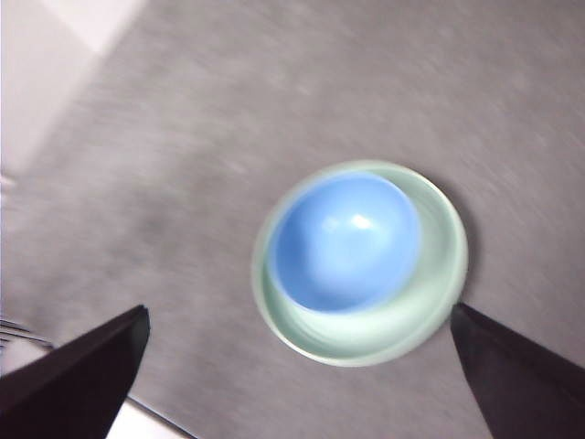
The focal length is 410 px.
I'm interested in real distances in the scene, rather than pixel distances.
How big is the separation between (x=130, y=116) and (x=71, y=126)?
15.1 cm

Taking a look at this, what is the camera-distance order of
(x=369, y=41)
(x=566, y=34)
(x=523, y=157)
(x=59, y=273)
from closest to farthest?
1. (x=523, y=157)
2. (x=566, y=34)
3. (x=369, y=41)
4. (x=59, y=273)

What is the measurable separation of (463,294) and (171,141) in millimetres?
462

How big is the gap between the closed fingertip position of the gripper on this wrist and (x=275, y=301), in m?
0.296

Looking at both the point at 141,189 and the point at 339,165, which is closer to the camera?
the point at 339,165

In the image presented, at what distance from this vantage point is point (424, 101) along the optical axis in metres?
0.457

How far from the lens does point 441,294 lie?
353 millimetres

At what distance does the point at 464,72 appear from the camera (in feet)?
1.482

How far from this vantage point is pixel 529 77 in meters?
0.417

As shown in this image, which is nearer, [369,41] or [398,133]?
[398,133]

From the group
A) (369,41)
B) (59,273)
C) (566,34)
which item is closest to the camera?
(566,34)

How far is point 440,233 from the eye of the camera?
1.269 ft

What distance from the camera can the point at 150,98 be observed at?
694mm

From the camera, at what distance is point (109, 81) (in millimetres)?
779

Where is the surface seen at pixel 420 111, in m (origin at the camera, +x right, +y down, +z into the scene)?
(0.133, -0.118, 0.454)

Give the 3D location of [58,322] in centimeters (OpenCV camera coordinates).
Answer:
(-31.9, 13.8, 54.9)

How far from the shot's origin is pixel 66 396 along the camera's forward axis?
0.087 metres

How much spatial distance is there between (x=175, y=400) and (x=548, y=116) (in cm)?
46.3

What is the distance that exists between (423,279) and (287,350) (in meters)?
0.147

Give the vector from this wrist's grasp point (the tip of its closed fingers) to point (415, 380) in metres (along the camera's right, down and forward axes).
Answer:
(0.095, 0.105, 0.220)

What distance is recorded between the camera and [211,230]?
50.7 centimetres

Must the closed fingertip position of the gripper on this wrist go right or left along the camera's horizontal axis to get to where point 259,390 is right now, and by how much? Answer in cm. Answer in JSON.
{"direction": "left", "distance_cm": 4.0}

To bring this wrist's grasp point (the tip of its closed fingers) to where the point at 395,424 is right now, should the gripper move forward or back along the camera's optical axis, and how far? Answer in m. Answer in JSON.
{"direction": "forward", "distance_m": 0.212}

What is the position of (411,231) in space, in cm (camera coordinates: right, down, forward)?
(9.9, 1.2, 36.6)

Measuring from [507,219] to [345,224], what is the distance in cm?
14.9

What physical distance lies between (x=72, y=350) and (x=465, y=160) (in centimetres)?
39.1

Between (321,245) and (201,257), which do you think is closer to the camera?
(321,245)
